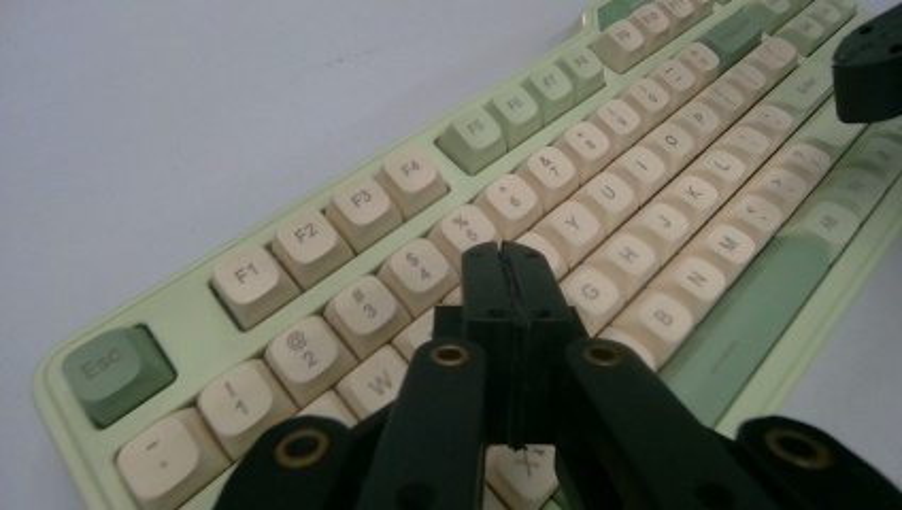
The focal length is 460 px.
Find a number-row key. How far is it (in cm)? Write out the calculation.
Pixel: (420, 275)
Edges: (396, 294), (442, 255)
Apparent size = √((442 - 396)² + (294 - 255)²) = 60 px
Actual size ≈ 1.7 cm
Distance from the camera = focal length × actual size / apparent size = 460 × 1.7 / 60 = 13.0 cm
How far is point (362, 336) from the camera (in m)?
0.121
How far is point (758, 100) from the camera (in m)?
0.191
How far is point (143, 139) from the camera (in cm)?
19.9
